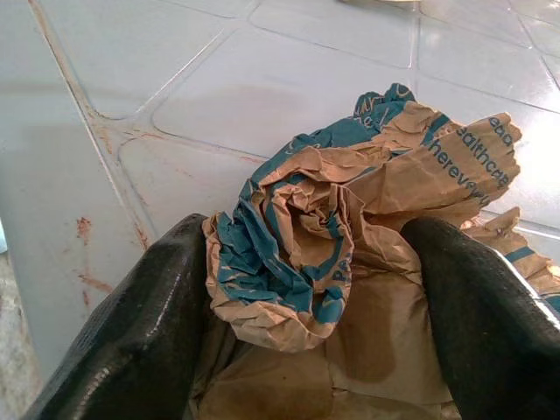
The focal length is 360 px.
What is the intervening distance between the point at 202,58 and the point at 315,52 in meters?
0.064

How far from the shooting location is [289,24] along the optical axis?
0.203 meters

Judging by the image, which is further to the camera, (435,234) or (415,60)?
(415,60)

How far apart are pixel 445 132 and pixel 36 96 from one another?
142mm

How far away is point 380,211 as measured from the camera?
0.098 m

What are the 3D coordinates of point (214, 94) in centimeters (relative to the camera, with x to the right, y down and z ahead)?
(-2.7, -4.5, 14.9)

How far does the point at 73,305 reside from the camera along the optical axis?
8.6 cm

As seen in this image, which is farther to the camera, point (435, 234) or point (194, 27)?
point (194, 27)

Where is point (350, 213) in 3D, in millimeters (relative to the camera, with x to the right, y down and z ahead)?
(17, 2, 88)

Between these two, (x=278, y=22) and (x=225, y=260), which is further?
(x=278, y=22)

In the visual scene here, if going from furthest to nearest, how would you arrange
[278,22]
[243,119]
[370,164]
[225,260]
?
[278,22]
[243,119]
[370,164]
[225,260]

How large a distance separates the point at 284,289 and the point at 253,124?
3.34 inches

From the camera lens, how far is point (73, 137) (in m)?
0.118

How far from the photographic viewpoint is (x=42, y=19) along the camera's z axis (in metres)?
0.153

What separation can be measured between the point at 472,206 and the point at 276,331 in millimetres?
69

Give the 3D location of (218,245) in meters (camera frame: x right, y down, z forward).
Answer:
(-0.014, 0.009, 0.079)

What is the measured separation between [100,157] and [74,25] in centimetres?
7.8

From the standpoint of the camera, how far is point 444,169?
3.90 inches

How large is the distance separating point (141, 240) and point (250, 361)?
0.152 ft

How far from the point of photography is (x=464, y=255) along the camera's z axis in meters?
0.078

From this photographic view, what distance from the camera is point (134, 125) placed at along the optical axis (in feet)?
0.419

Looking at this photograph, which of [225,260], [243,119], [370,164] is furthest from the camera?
[243,119]

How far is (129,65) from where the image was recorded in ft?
0.481
